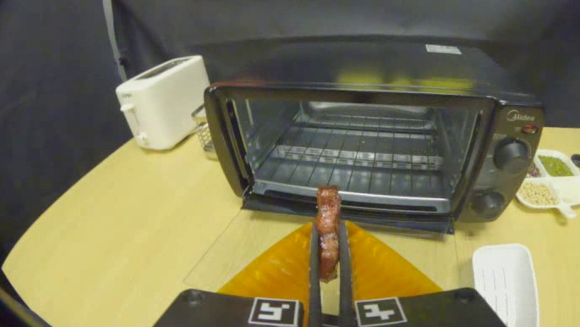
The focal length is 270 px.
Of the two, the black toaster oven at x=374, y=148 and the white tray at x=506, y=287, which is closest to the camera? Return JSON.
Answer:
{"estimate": "white tray"}
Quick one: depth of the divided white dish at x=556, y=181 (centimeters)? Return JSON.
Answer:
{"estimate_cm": 26.7}
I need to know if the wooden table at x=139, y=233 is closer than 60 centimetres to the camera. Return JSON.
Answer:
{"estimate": true}
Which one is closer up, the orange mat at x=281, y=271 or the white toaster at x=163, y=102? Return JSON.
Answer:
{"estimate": "orange mat"}
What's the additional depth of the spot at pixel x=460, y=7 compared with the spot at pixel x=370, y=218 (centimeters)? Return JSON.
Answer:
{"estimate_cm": 10.0}
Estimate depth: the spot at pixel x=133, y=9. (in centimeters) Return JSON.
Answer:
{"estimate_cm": 63.9}
